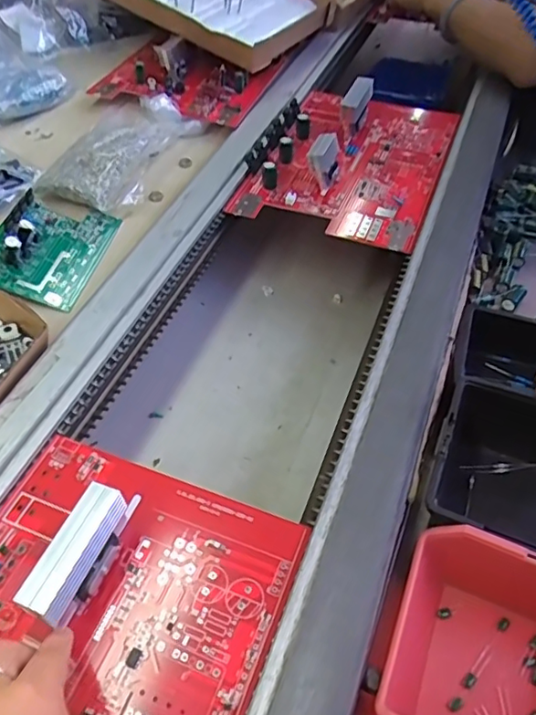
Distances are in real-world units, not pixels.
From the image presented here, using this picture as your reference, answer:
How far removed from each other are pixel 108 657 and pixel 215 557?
80mm

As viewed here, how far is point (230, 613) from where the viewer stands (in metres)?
0.335

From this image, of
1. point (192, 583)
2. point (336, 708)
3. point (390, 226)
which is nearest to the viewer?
point (336, 708)

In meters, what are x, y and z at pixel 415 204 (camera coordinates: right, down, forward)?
(0.157, -0.163, 0.602)

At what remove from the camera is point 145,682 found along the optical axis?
312 millimetres

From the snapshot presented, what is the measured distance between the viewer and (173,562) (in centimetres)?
35.5

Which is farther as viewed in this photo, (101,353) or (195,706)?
(101,353)

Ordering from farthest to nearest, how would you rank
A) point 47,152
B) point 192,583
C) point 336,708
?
1. point 47,152
2. point 192,583
3. point 336,708

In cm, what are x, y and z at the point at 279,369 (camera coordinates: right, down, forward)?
(1.3, 1.3, 59.8)

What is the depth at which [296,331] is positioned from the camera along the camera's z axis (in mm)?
638

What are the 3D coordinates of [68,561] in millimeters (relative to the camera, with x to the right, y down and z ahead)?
(-111, 113, 315)

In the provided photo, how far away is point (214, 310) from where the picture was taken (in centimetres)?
65.4

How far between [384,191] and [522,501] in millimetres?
350

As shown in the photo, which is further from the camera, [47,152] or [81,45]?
[81,45]

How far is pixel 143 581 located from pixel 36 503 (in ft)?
0.316

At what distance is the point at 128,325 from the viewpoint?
48.8 centimetres

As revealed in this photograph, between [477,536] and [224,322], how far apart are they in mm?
377

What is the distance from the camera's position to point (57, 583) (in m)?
0.308

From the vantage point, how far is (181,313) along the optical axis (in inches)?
25.61

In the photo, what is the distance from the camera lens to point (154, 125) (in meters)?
0.666

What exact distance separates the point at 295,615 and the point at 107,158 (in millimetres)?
489

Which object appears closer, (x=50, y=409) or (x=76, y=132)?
(x=50, y=409)

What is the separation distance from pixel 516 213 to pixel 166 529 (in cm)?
51.9
